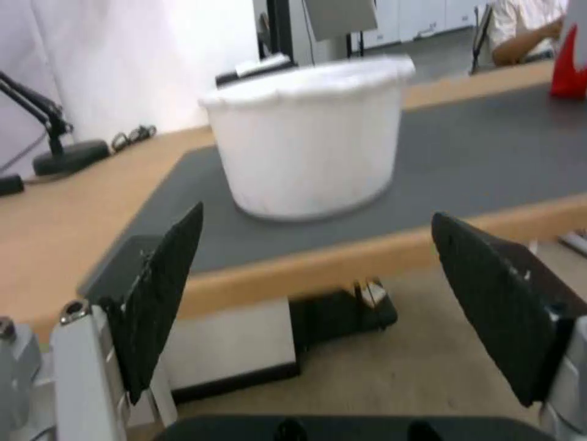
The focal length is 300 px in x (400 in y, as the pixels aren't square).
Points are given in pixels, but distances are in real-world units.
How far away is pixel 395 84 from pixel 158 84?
28.53 inches

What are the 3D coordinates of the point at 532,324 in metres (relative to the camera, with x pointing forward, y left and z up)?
(0.076, -0.062, -0.020)

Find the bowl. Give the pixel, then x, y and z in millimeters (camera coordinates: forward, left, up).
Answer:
[309, 144], at (260, -14, 52)

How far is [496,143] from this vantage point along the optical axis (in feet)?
1.294

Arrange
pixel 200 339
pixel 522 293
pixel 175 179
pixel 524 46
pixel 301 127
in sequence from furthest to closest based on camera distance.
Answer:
pixel 524 46 > pixel 200 339 > pixel 175 179 > pixel 301 127 > pixel 522 293

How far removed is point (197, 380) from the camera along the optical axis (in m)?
1.138

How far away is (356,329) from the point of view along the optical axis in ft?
4.154

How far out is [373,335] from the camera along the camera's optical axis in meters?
1.297

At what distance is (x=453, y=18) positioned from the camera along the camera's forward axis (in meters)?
2.862

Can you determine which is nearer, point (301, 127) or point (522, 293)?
point (522, 293)

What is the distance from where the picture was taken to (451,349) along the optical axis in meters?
1.194

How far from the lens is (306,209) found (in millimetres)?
288

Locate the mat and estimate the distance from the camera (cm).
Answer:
(477, 154), 37.7 cm

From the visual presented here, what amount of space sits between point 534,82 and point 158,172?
0.795m

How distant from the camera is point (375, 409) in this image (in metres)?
1.042

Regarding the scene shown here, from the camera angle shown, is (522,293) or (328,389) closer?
(522,293)

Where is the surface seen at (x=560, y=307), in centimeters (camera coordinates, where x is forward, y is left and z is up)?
(7.3, -6.6, -1.6)

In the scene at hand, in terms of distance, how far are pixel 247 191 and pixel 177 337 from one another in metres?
0.924

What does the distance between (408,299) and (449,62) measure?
2480 mm
